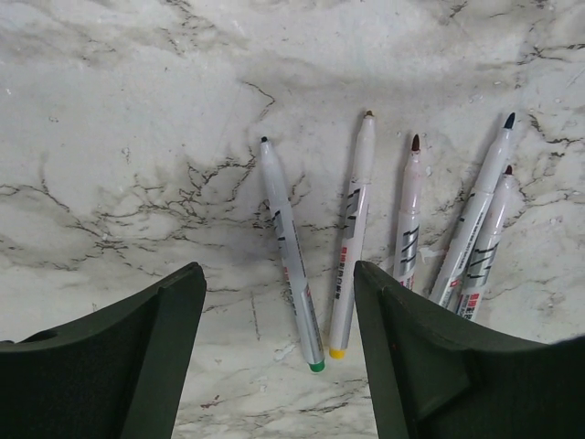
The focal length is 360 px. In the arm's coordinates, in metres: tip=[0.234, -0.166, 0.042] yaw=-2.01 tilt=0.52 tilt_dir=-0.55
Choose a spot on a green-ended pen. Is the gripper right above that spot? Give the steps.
Green-ended pen: at (291, 256)
Going straight down, the gripper lands at: (277, 247)
Gap right in the picture ≈ 0.007 m
Gap up in the picture ≈ -0.005 m
Picture right, in the arm's axes = (cos(yaw), sin(yaw)) = (cos(-2.01), sin(-2.01)) = (-0.425, -0.905)
Picture up, in the arm's axes = (-sin(yaw), cos(yaw)) = (0.905, -0.425)
Move = gap right · picture right + gap up · picture up = 0.007 · (-0.425, -0.905) + (-0.005) · (0.905, -0.425) = (-0.007, -0.004) m
New position = tip + move = (0.234, -0.166) + (-0.007, -0.004) = (0.227, -0.170) m
Distance to move = √((-0.007)² + (-0.004)²) = 0.008 m
Lined up (within 0.02 m)? 0.008 < 0.02, so yes
